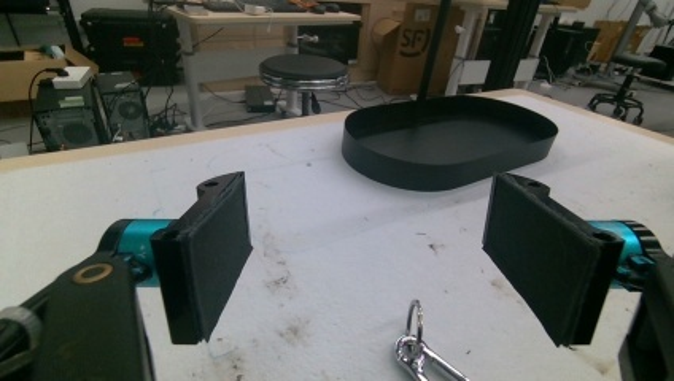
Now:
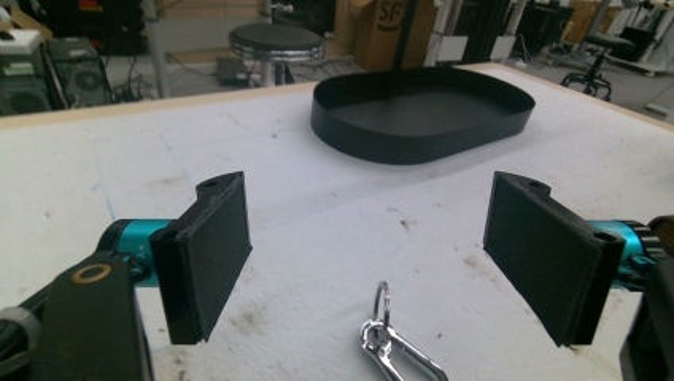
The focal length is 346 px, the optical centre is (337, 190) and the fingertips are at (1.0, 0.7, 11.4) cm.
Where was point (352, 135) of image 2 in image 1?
[380, 163]
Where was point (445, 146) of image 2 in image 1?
[470, 173]
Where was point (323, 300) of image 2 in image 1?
[360, 317]
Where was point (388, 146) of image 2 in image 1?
[415, 174]
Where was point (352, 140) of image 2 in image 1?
[380, 168]
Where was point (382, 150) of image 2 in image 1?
[409, 177]
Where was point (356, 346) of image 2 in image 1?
[392, 359]
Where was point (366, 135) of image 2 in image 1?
[394, 164]
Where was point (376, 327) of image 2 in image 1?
[409, 342]
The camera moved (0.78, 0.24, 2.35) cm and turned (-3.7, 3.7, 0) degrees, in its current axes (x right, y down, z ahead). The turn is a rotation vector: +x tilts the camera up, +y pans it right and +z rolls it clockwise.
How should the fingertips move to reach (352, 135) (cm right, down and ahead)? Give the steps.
Match in image 1: (380, 163)
Lens distortion: small
Corrected for the turn = (380, 163) rotated by (3.7, -3.7, 0) degrees = (358, 141)
Disparity in x = 358 - 352 = 6 px, too small to triangulate
Depth: about 30.5 cm
Right of the camera = (x - centre x) * depth / focal length = (352 - 337) * 30.5 / 346 = 1.3 cm
Down from the camera = (y - centre y) * depth / focal length = (135 - 190) * 30.5 / 346 = -4.8 cm
Offset = (right, down, depth) - fingertips = (1.3, -4.8, 30.5) - (1.0, 0.7, 11.4) = (0.3, -5.5, 19.1) cm
Is that point where the fingertips would close? no
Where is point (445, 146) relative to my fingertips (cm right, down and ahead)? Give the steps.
Match in image 1: (470, 173)
Lens distortion: small
Corrected for the turn = (470, 173) rotated by (3.7, -3.7, 0) degrees = (446, 151)
Disparity in y = 151 - 146 = 5 px, too small to triangulate
Depth: about 32.5 cm
Right of the camera = (x - centre x) * depth / focal length = (445 - 337) * 32.5 / 346 = 10.1 cm
Down from the camera = (y - centre y) * depth / focal length = (146 - 190) * 32.5 / 346 = -4.1 cm
Offset = (right, down, depth) - fingertips = (10.1, -4.1, 32.5) - (1.0, 0.7, 11.4) = (9.1, -4.8, 21.1) cm
Is that point where the fingertips would close? no
